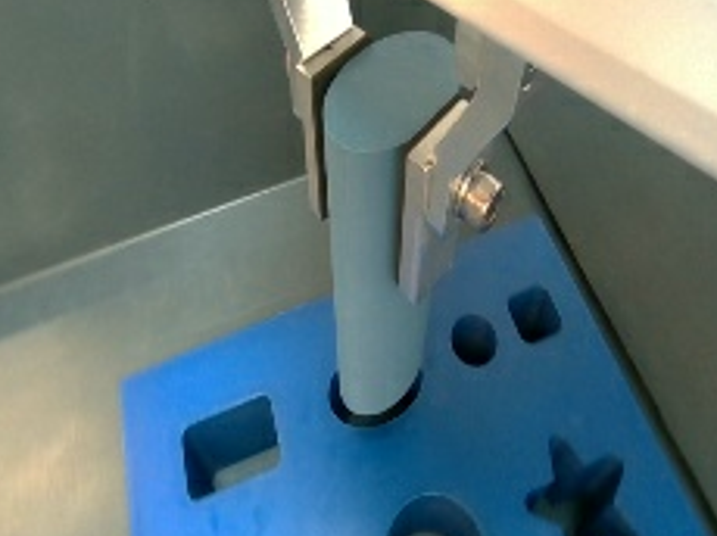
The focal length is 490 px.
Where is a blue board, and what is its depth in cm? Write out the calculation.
Location: (522, 403)
Endpoints: (130, 483), (675, 473)
Apparent span = sqrt((675 - 130)^2 + (483 - 473)^2) = 545 px
Real span ≈ 24.2 cm
Depth = focal length * real span / apparent span = 490 * 24.2 / 545 = 21.8 cm
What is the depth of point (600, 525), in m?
0.22
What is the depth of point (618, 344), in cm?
28.7
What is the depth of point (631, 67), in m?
0.06
